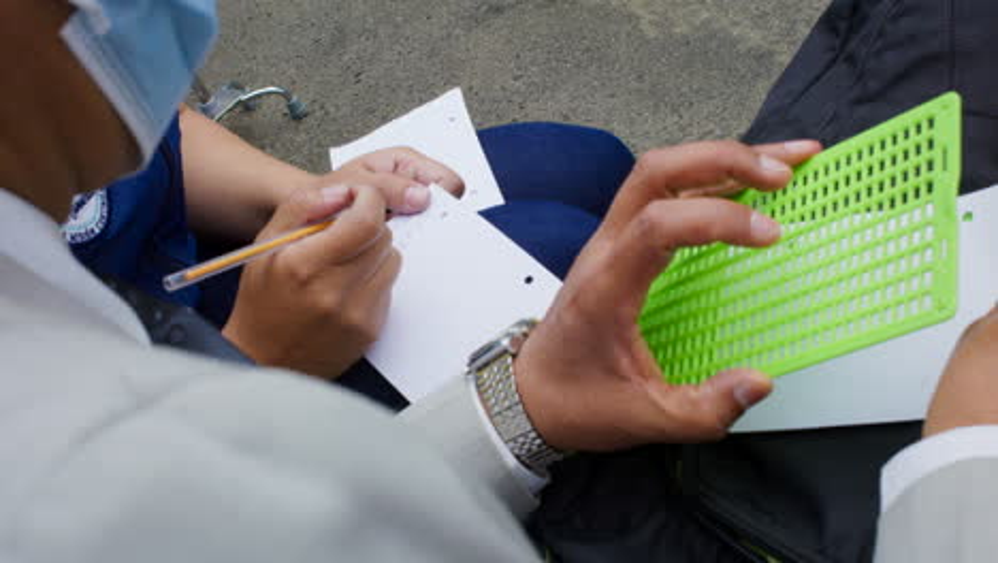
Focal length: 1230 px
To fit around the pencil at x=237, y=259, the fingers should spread 9 millimeters.
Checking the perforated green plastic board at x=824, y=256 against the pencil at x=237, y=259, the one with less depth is the perforated green plastic board.
